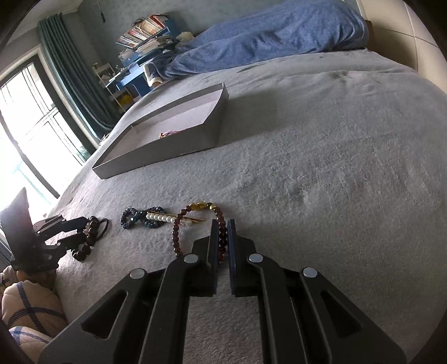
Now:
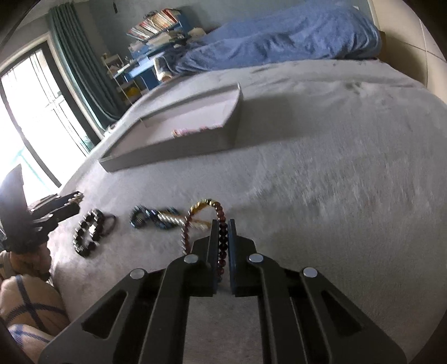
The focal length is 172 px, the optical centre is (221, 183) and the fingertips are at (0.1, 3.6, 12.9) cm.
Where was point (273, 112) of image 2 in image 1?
[257, 107]
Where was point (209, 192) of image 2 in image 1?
[193, 189]
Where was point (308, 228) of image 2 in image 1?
[291, 218]
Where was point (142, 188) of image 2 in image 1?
[133, 191]
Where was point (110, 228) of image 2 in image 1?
[103, 231]
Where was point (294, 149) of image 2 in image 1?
[276, 140]
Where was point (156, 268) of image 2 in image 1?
[144, 266]
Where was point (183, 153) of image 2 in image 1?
[170, 154]
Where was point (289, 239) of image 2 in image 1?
[271, 230]
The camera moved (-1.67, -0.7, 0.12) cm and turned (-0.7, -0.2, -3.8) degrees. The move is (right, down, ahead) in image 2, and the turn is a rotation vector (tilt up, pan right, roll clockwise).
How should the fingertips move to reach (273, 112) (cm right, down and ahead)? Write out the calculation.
In image 1: (257, 107)
Lens distortion: too large to triangulate
Estimated depth: about 25.9 cm
Right of the camera: about 8.6 cm
Down from the camera: about -11.8 cm
From the fingertips = (right, down, depth) - fingertips = (8.6, -11.8, 25.9) - (0.1, 3.6, 12.9) = (8.5, -15.4, 13.0) cm
Between the fingers? no
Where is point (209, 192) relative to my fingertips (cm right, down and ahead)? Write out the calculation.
In image 1: (193, 189)
Lens distortion: small
With the camera's turn undone = (193, 189) rotated by (0.7, 0.2, 3.8) degrees = (193, 185)
Disparity in x = 193 - 209 = -16 px
Pixels from centre = 193 - 221 = -28 px
Depth = (focal length * move right - pixels from centre * move ahead) / disparity = (172 * (-1.67) - (-28) * 0.12) / (-16) = (-287.24 - (-3.36)) / (-16) = -283.88 / (-16) = 17.7 cm
Right of the camera = (x - centre x) * depth / focal length = (209 - 221) * 17.7 / 172 = -1.2 cm
Down from the camera = (y - centre y) * depth / focal length = (192 - 183) * 17.7 / 172 = 0.9 cm
From the fingertips = (right, down, depth) - fingertips = (-1.2, 0.9, 17.7) - (0.1, 3.6, 12.9) = (-1.3, -2.7, 4.8) cm
Between the fingers? no
